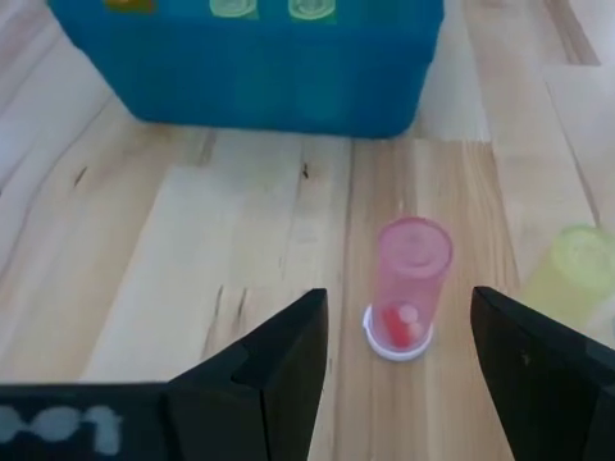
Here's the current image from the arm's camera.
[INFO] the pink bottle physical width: 2.1 cm.
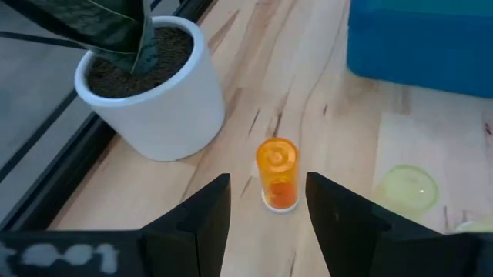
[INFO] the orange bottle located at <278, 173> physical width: 2.1 cm.
